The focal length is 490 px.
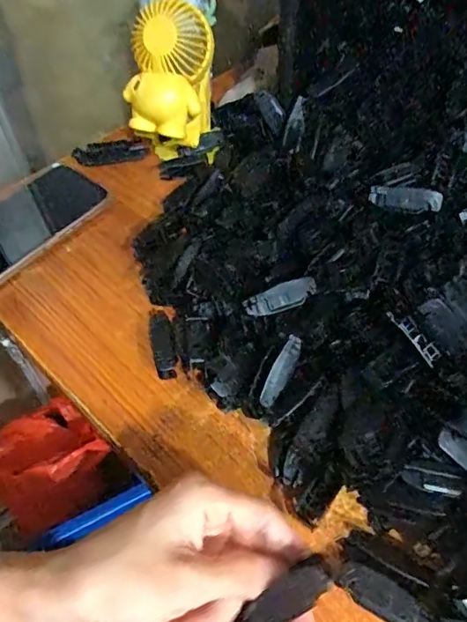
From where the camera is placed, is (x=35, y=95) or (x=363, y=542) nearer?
(x=363, y=542)

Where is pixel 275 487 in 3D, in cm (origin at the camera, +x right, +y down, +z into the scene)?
(2.7, 11.2, 31.2)

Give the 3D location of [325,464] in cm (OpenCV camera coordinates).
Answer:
(5.5, 9.1, 29.1)

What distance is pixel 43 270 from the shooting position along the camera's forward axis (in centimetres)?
42.7

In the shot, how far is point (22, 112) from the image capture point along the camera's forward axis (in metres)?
0.790

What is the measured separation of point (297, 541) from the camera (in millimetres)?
242

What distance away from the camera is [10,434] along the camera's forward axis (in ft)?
2.738

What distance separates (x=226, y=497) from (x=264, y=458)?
0.279 ft

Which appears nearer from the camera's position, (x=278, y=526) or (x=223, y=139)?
(x=278, y=526)

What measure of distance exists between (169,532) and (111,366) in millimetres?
169

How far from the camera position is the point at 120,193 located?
0.482m

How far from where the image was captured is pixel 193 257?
0.381 m

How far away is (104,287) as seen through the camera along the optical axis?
0.415m

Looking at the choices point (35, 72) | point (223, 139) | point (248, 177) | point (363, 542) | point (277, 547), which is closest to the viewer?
point (277, 547)

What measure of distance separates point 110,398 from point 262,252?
0.152m

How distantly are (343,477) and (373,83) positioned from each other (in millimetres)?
336

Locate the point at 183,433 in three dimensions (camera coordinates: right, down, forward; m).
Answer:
(-0.034, 0.083, 0.333)

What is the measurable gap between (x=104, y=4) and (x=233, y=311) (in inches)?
25.34

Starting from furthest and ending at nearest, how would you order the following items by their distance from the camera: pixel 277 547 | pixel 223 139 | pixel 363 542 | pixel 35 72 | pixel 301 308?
pixel 35 72 → pixel 223 139 → pixel 301 308 → pixel 363 542 → pixel 277 547

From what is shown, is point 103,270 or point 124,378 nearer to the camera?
point 124,378

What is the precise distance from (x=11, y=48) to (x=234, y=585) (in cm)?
70.5

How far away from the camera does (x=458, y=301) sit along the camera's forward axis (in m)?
0.308

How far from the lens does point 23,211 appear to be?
0.478 m
